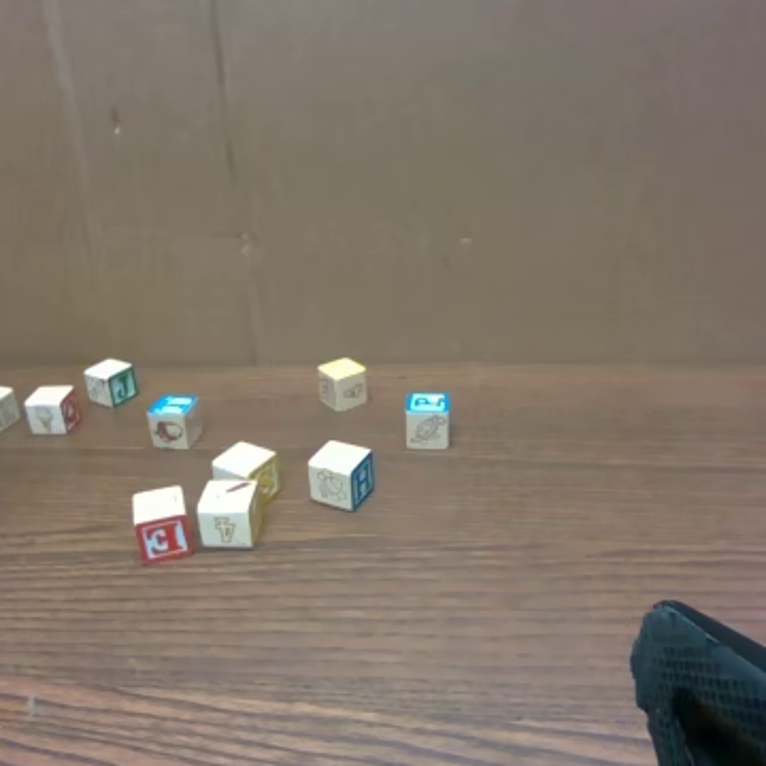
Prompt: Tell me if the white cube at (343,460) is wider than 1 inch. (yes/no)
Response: yes

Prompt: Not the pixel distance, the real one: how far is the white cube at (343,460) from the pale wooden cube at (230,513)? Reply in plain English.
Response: The distance from the white cube at (343,460) to the pale wooden cube at (230,513) is 3.2 inches.

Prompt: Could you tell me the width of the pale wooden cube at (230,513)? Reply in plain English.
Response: A gripper closing on the pale wooden cube at (230,513) needs an opening of about 1.5 inches.

